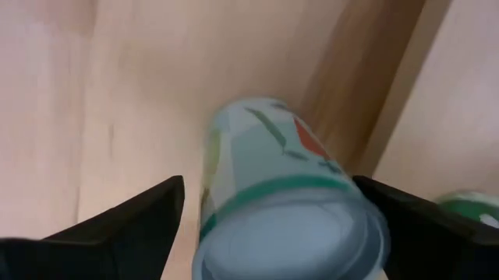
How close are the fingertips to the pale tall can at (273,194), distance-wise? ~33 mm.
